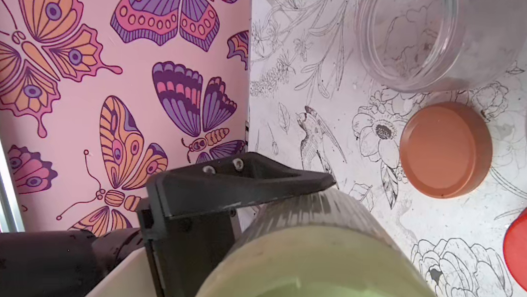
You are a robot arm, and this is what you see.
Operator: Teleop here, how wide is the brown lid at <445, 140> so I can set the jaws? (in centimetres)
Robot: 8.2 centimeters.
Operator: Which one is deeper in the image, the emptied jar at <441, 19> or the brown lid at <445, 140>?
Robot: The brown lid.
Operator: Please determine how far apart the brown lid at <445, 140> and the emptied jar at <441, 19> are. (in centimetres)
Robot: 12.4 centimeters.
